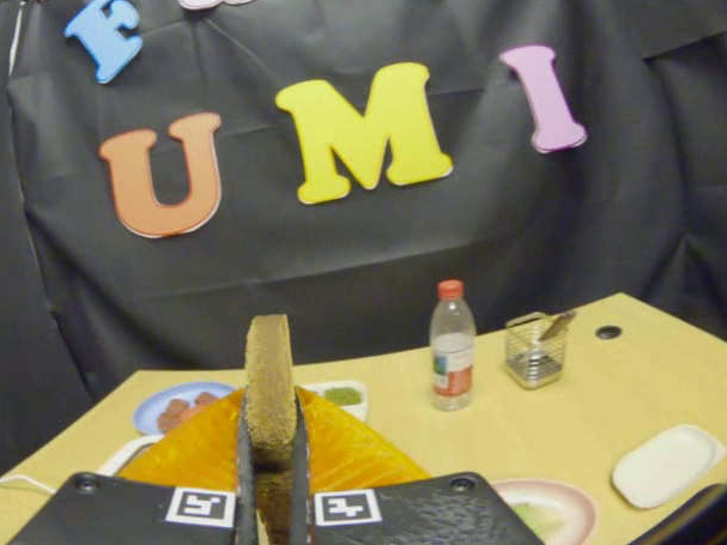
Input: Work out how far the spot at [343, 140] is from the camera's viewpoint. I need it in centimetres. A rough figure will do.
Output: 82 cm
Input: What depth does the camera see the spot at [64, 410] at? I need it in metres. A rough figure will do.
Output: 0.71 m
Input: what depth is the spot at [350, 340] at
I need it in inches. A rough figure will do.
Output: 36 in
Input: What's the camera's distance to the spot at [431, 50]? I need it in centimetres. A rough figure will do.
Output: 78 cm
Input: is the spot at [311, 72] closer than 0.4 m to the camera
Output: nope
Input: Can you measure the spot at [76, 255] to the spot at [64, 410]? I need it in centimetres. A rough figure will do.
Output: 48 cm
